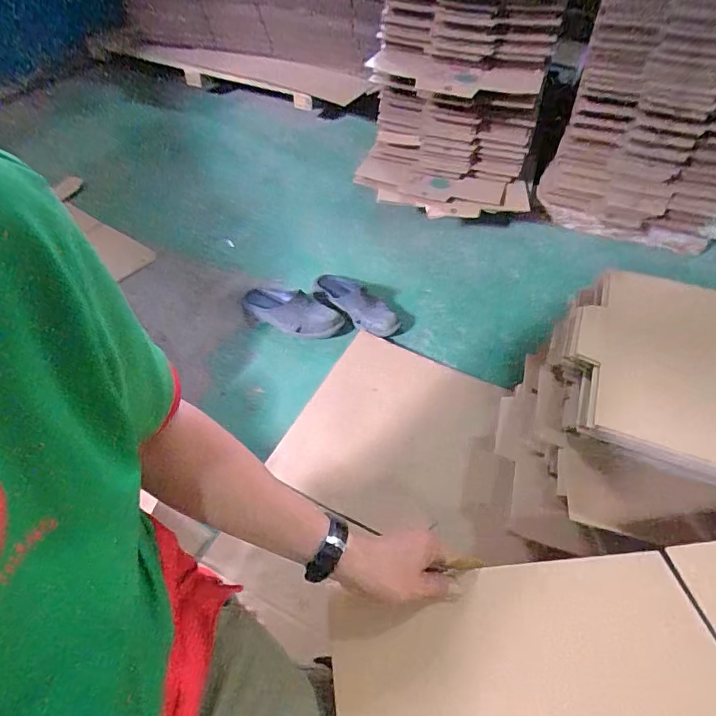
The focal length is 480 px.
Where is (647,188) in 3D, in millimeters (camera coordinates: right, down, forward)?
(787, -461, 1317)

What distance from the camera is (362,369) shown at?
41.72 inches

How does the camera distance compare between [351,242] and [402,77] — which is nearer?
[402,77]

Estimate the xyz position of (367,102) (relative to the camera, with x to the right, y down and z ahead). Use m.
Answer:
(0.030, -0.798, 1.511)

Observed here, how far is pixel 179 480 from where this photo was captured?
1.356 ft

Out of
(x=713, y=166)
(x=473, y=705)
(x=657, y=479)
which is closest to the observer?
(x=473, y=705)

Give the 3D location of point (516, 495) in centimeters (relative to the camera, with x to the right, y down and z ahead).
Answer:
(26.0, 22.6, 78.7)

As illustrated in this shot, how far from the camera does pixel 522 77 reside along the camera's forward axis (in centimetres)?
113.9

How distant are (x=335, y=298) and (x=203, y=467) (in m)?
0.783

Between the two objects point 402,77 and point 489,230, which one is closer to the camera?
point 402,77

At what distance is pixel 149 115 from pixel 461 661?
1702mm

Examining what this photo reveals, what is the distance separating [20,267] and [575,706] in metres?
0.535

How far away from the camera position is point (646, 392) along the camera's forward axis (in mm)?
874

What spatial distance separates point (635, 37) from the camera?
1149mm

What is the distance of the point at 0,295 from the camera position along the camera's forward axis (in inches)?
7.78

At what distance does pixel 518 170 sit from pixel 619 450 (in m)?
0.969

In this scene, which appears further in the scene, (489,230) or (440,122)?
(489,230)

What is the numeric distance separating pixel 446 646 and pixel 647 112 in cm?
131.3

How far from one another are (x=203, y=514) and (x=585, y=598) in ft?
1.261

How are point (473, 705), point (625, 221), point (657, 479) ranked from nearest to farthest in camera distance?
point (473, 705)
point (657, 479)
point (625, 221)

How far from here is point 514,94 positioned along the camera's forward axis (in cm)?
112.6

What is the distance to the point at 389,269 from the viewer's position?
1331mm

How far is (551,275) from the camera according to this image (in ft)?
4.284
